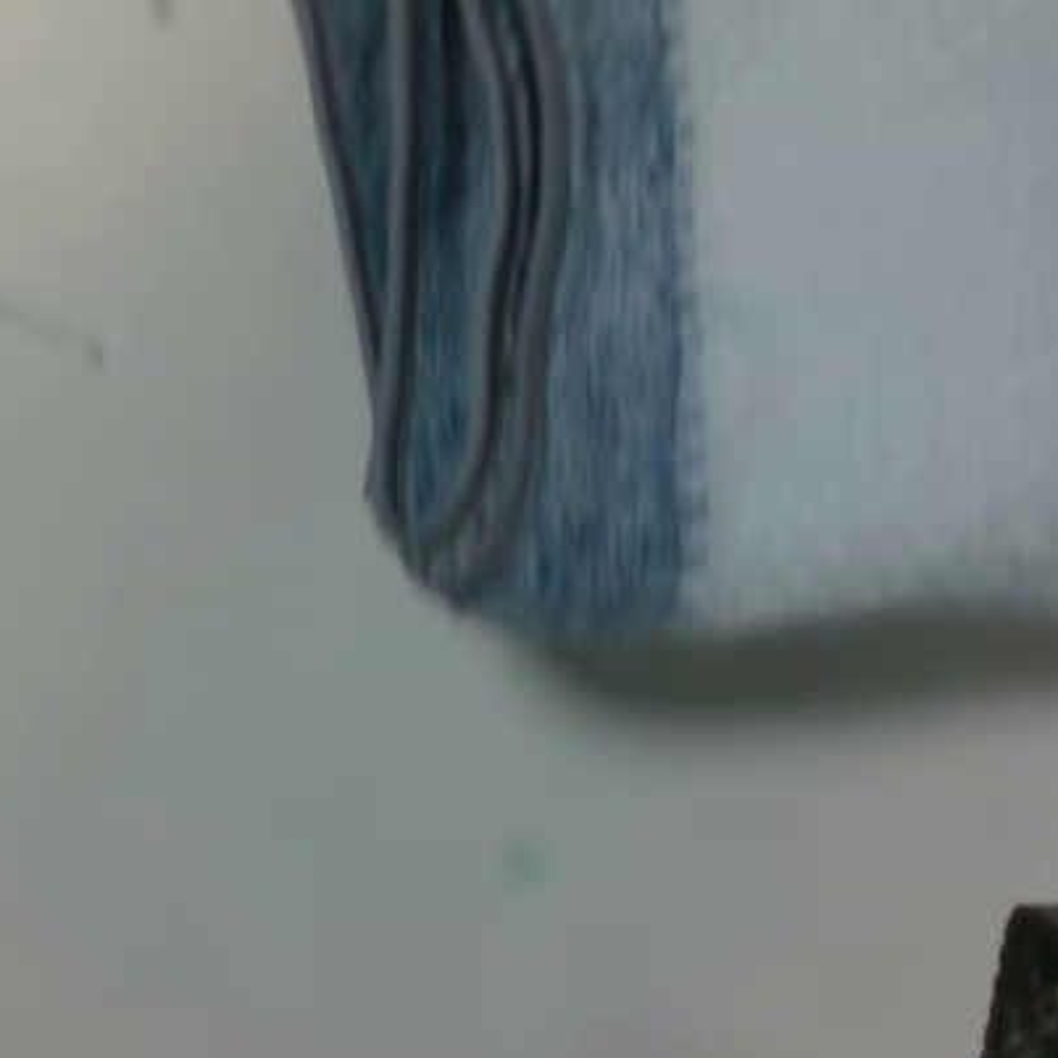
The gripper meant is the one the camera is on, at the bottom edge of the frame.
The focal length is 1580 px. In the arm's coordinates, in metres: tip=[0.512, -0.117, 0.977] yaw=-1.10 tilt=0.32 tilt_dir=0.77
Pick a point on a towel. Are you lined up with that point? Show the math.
Towel: pixel (754, 298)
Spot straight below the gripper: (429, 682)
Error right in the image ≈ 0.060 m
Error up in the image ≈ 0.077 m
Image right, in the arm's axes = (cos(yaw), sin(yaw)) = (cos(-1.10), sin(-1.10)) = (0.454, -0.891)
Image up, in the arm's axes = (-sin(yaw), cos(yaw)) = (0.891, 0.454)
Move = error right · image right + error up · image up = 0.060 · (0.454, -0.891) + 0.077 · (0.891, 0.454) = (0.096, -0.019) m
Goal = tip + move = (0.512, -0.117) + (0.096, -0.019) = (0.608, -0.136) m
Distance to move = √(0.096² + (-0.019)²) = 0.098 m
Lined up (within 0.02 m)? 0.098 ≥ 0.02, so no
